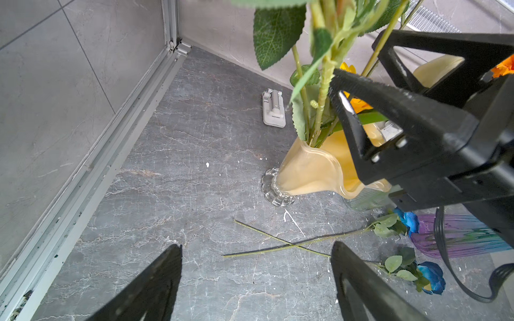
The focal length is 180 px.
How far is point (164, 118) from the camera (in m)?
0.41
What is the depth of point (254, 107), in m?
0.51
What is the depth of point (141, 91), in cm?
43.9
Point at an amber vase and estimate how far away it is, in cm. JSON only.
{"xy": [311, 169], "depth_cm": 24.7}
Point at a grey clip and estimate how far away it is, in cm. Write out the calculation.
Pixel: (273, 108)
Endpoints: (272, 89), (274, 126)
Apparent size = √((274 − 272)² + (126 − 89)²) = 37 px
Real size ≈ 11.0 cm
Distance from the camera = focal length × real size / apparent size = 180 × 11.0 / 37 = 53.5 cm
